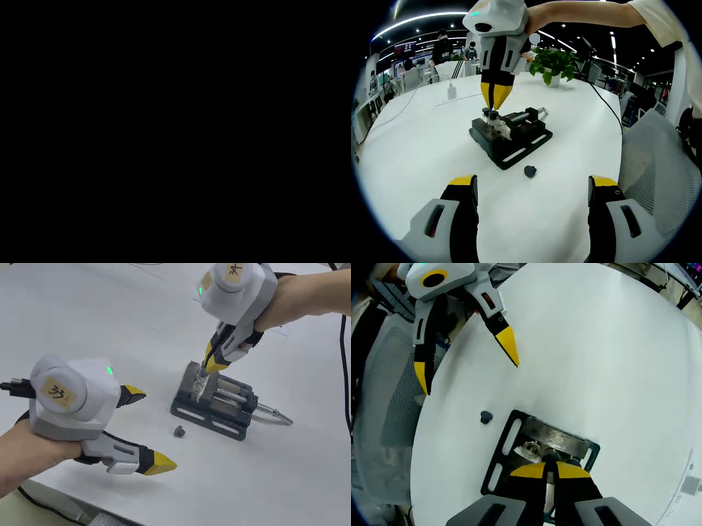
<question>Has the vise near (503,455) got more than 10 cm of space between it and the camera?
1. No
2. Yes</question>
<answer>2.</answer>
<question>Has the spot at pixel (613,320) got more than 10 cm of space between it and the camera?
1. Yes
2. No</question>
<answer>1.</answer>
<question>Has the spot at pixel (664,368) got more than 40 cm of space between it and the camera?
1. No
2. Yes</question>
<answer>1.</answer>
<question>Has the spot at pixel (609,444) got more than 11 cm of space between it and the camera?
1. Yes
2. No</question>
<answer>1.</answer>
<question>Has the spot at pixel (585,464) got more than 10 cm of space between it and the camera?
1. Yes
2. No</question>
<answer>1.</answer>
